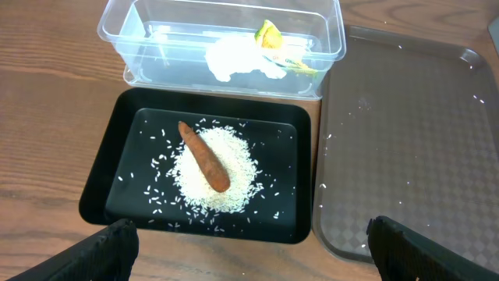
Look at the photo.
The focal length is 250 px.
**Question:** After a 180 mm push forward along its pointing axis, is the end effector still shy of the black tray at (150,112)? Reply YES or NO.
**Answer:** YES

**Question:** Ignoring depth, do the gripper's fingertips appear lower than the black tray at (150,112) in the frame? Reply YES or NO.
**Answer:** YES

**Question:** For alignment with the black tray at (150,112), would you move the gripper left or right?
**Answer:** left

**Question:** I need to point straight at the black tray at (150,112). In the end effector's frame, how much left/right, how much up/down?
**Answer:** left: 155 mm and down: 58 mm

